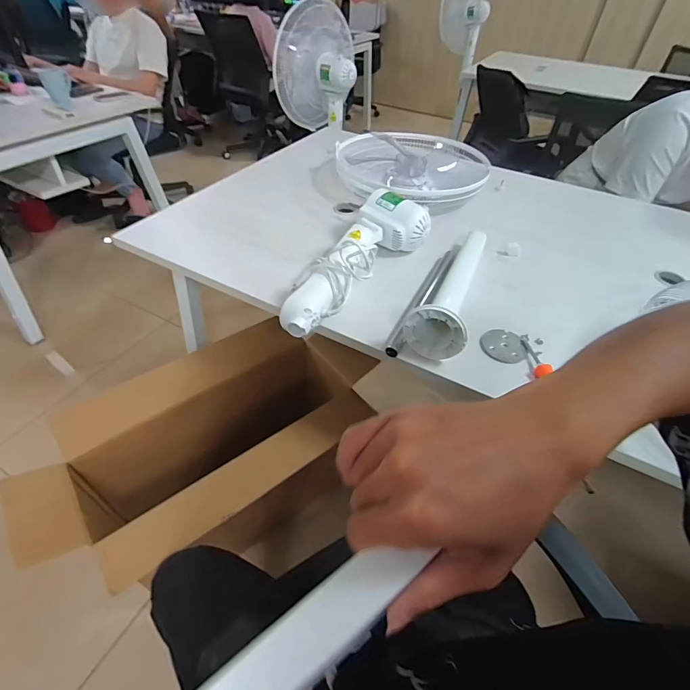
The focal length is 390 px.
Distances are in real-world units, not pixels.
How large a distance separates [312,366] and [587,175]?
1409mm

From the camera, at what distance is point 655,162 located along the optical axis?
1.402m

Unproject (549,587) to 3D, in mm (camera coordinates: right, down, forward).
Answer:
(303, 359, 571)

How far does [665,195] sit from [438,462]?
1812 mm

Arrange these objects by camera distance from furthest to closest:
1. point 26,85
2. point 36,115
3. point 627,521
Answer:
1. point 26,85
2. point 36,115
3. point 627,521

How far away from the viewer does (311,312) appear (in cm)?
66.7

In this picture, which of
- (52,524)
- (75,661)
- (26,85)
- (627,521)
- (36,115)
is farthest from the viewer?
(26,85)

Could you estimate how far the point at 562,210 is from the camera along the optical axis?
1094mm

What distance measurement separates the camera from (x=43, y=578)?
1076mm

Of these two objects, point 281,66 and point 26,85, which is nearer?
point 281,66

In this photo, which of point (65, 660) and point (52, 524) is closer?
point (52, 524)

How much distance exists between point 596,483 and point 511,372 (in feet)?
3.050

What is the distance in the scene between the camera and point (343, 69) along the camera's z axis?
1.657 m

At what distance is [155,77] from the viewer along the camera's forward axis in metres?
2.275

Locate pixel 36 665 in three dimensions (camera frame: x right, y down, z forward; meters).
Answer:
(-0.779, 0.809, 0.972)

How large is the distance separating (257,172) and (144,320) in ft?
3.395

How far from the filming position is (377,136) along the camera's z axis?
4.382ft

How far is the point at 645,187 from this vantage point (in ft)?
4.692

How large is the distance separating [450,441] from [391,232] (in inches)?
29.92

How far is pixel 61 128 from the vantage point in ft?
5.247

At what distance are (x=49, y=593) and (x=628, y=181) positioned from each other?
2312 mm

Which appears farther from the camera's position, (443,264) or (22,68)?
(22,68)

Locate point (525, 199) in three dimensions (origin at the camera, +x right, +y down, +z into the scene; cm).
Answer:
(54.2, -43.5, 115.5)
